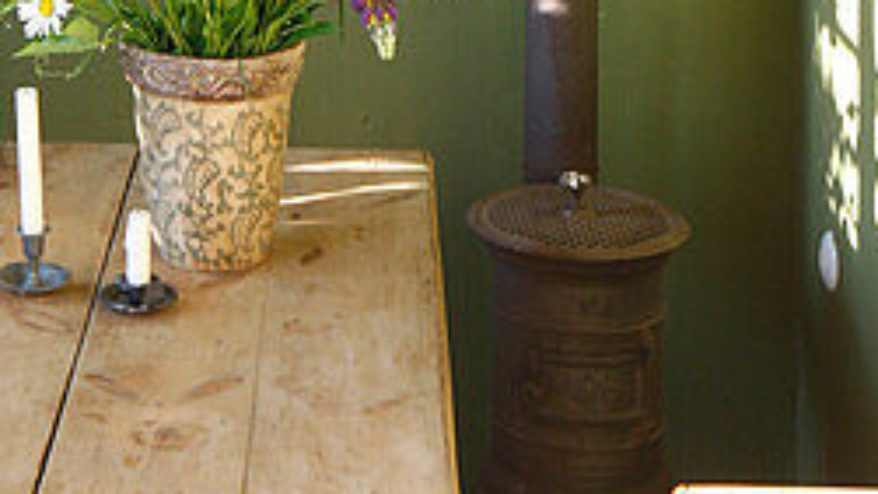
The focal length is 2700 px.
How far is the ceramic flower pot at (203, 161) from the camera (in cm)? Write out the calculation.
Edges: (213, 59), (213, 275)
Real size ~ 31.2 cm
Apparent size = 275 - 59 = 216 px
Depth = focal length * real size / apparent size = 2700 * 31.2 / 216 = 390.0 cm
